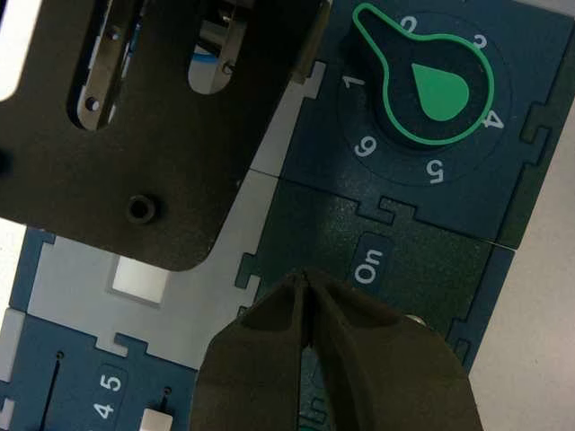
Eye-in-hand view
### How far is the spot at (339,237) from me, looking through this camera (inches)? Just the number.
6.9

### Does the spot at (344,314) appear deeper in the image than the spot at (51,354)?
no

### closest to cam between the spot at (462,76) and the spot at (190,309)?
spot at (462,76)

### Which is farther away in this picture, the spot at (494,152) or the spot at (315,315)?
spot at (494,152)

### how far apart the spot at (190,309) and the spot at (51,354)
Use inches. Just the number.
2.9

